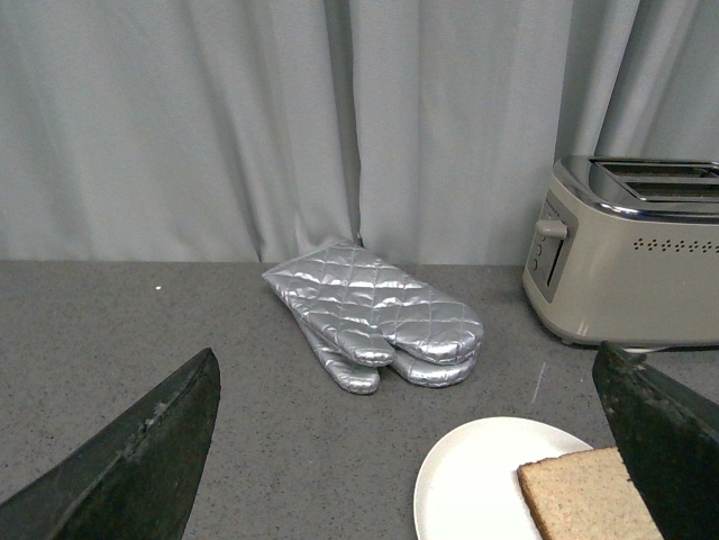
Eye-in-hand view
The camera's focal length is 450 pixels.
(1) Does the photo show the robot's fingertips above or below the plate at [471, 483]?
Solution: above
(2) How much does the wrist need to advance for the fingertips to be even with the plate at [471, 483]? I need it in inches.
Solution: 6.3 inches
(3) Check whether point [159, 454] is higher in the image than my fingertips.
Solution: no
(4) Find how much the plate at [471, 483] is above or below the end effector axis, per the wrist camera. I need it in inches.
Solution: 10.8 inches down
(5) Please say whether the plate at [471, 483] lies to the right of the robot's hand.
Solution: yes
